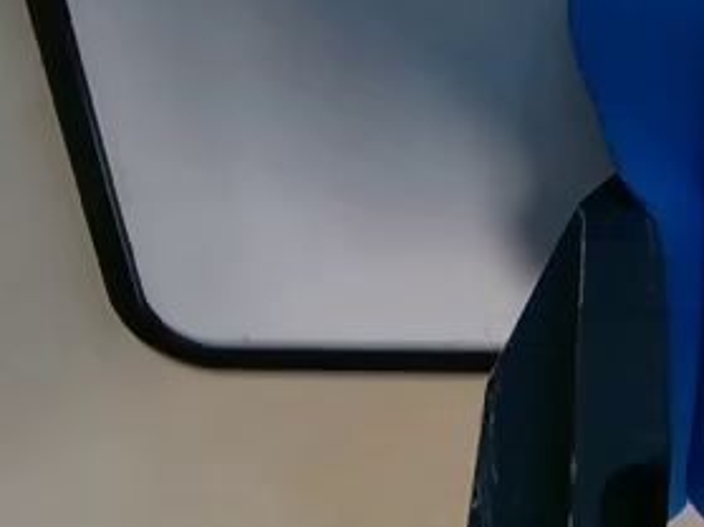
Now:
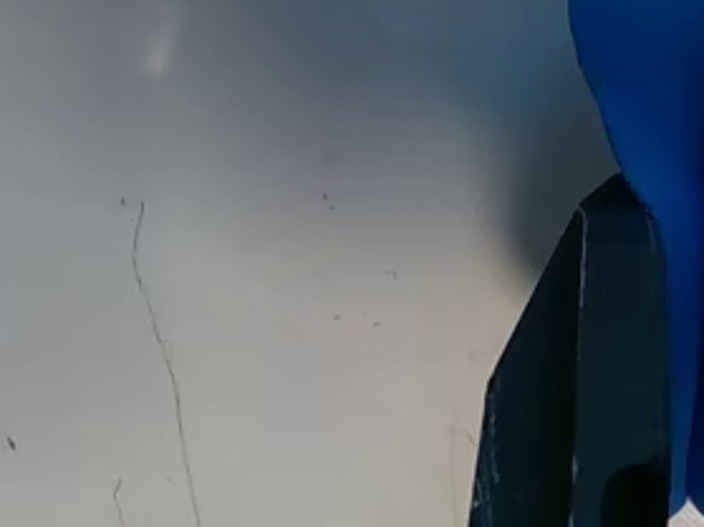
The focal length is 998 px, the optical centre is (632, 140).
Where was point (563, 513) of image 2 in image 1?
on the gripper
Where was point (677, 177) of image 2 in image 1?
moved
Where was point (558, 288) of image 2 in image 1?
on the gripper
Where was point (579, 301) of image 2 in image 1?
on the gripper
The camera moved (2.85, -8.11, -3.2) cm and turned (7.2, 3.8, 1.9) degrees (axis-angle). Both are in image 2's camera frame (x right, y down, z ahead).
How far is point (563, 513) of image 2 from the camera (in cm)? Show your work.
In image 1: it moves with the camera, so can't triangulate
Estimated depth ≈ 7.5 cm
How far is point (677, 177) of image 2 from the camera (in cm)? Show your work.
In image 1: it moved, so can't triangulate
Estimated depth ≈ 10.8 cm
